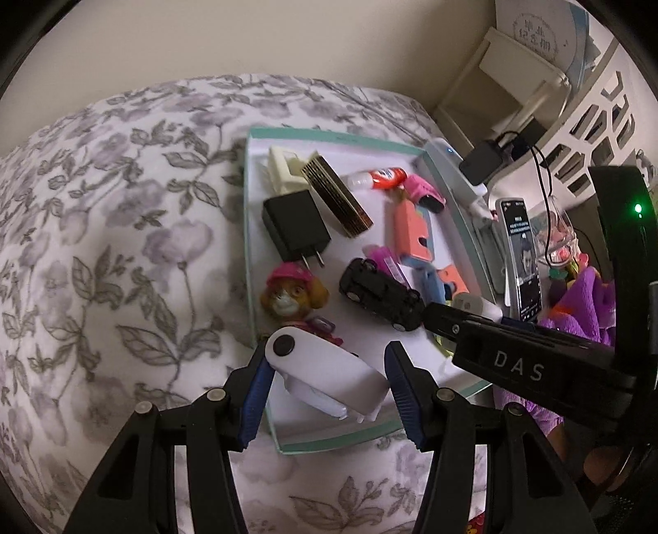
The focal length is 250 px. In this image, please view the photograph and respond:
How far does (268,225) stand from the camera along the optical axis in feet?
0.663

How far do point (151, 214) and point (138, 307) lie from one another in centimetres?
9.1

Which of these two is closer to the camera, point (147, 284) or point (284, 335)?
point (284, 335)

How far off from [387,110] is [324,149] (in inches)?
8.46

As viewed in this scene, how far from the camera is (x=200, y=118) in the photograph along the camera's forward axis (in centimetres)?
24.9

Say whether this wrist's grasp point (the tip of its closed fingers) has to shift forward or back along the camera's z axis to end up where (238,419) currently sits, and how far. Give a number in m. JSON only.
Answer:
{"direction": "back", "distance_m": 0.064}

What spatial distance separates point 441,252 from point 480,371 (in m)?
0.208

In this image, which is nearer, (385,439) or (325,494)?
(325,494)

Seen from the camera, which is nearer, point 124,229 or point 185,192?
point 124,229

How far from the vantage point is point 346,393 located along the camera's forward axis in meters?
0.086

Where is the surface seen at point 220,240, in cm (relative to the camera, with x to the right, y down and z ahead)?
(-9.2, -3.6, 20.0)

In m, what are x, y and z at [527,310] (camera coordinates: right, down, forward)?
(0.257, 0.037, 0.250)

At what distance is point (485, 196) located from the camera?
1.177ft

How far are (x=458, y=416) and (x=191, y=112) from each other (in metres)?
0.401

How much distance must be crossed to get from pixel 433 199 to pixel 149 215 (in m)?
0.288

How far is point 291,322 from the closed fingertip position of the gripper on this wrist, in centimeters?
4.2

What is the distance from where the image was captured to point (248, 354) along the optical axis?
0.175 metres

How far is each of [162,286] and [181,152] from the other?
6.36 inches

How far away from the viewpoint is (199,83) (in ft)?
0.924

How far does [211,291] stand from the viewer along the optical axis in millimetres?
184

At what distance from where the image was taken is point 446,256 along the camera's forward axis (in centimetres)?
26.2

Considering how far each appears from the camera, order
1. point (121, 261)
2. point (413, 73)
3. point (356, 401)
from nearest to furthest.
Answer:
point (356, 401)
point (121, 261)
point (413, 73)

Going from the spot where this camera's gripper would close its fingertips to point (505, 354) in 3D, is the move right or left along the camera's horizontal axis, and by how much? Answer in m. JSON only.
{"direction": "right", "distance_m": 0.064}

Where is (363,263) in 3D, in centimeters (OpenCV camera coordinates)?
(2.8, -1.5, 19.6)

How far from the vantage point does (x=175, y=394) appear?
0.482ft

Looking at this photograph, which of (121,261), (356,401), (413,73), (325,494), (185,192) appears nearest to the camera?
(356,401)

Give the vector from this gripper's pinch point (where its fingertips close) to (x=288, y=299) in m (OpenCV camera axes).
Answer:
(-0.025, -0.024, 0.029)
